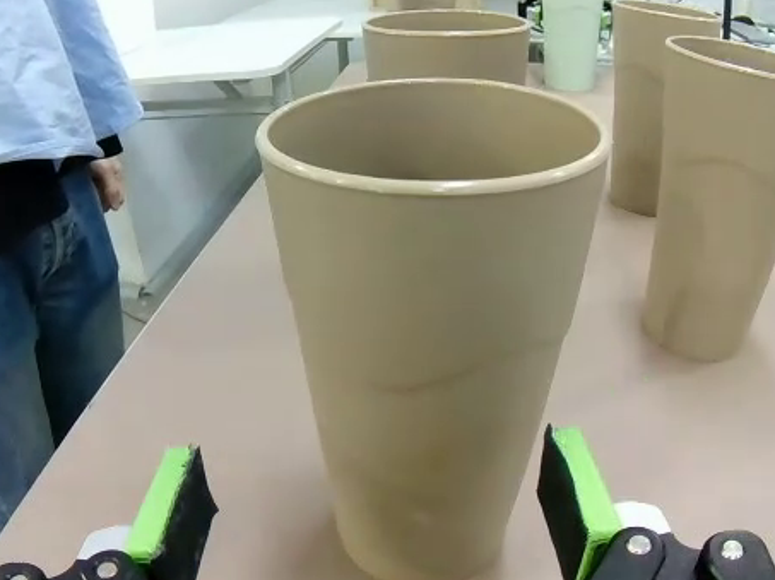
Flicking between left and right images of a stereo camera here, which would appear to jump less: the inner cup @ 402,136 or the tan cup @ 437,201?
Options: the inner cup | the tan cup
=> the inner cup
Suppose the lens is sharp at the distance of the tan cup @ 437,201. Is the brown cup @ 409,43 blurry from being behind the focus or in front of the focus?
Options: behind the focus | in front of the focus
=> behind the focus
